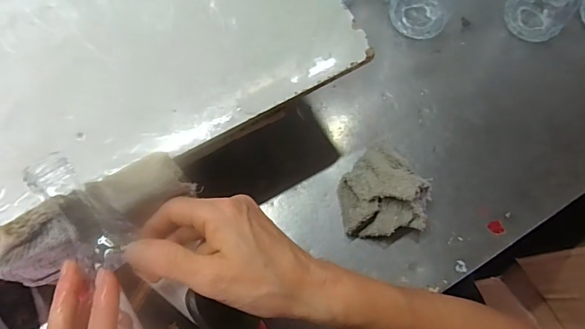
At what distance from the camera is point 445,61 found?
1.620 ft

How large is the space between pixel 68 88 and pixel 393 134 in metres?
0.310

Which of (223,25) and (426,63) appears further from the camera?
(426,63)

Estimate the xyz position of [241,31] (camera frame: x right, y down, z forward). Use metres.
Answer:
(-0.042, -0.110, 0.350)

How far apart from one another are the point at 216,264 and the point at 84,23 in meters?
0.233

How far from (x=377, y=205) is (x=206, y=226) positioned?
0.196 metres

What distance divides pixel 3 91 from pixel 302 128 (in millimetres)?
271

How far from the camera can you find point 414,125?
458 mm

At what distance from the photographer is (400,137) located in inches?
17.81

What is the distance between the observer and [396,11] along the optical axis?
0.493m

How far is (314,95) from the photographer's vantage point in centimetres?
46.7

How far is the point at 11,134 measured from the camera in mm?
313

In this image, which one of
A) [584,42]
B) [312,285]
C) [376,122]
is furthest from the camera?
[584,42]

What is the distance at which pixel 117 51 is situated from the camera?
13.37 inches

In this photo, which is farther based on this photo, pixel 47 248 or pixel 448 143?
pixel 448 143

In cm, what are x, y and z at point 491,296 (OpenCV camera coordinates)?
(33.3, 22.1, 70.7)

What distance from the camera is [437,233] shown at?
42.3 centimetres

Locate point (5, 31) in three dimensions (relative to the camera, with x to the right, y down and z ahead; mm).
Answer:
(-228, -106, 336)

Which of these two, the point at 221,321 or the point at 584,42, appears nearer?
the point at 221,321

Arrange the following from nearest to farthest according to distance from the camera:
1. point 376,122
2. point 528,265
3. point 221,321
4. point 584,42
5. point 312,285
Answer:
point 312,285 → point 221,321 → point 376,122 → point 584,42 → point 528,265

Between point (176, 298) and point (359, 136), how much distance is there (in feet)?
0.853

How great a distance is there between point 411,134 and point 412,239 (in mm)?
113

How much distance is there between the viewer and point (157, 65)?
338mm
